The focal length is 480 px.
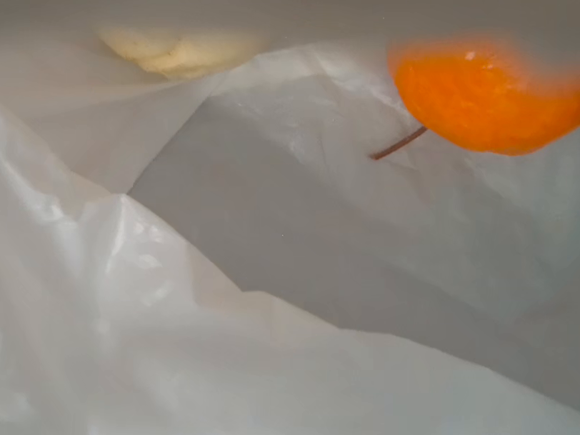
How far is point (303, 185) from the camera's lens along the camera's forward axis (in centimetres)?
18.6

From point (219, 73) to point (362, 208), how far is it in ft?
0.241

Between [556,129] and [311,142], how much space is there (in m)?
0.080

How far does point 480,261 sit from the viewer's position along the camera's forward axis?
0.188m

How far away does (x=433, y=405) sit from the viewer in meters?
0.189

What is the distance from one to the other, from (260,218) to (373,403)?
0.078 m

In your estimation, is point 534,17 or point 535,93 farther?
point 534,17

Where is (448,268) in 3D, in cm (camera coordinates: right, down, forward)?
(5.7, 1.7, 18.8)

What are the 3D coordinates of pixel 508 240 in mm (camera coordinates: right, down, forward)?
(78, 7, 187)

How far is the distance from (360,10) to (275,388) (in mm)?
139

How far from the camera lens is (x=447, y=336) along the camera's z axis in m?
0.188

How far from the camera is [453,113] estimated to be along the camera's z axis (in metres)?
0.170

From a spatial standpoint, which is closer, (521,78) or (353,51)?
(521,78)

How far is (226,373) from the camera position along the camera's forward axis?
18.9cm

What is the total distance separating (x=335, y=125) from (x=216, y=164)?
0.158 feet

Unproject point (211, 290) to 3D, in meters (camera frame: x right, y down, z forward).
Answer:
(-0.032, 0.026, 0.188)

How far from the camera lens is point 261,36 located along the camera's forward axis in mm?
186

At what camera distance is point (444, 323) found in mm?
188

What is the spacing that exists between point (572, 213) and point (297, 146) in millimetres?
101

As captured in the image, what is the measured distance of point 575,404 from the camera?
0.189 metres

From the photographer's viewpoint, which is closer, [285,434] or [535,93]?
[535,93]
